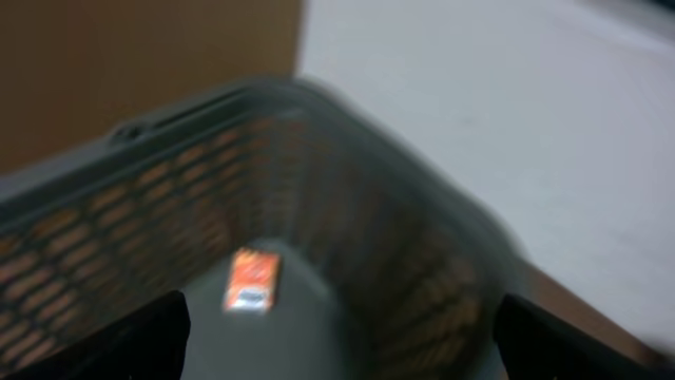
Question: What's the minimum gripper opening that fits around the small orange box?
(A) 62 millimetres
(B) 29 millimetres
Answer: A

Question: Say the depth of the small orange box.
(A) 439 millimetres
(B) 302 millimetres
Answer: A

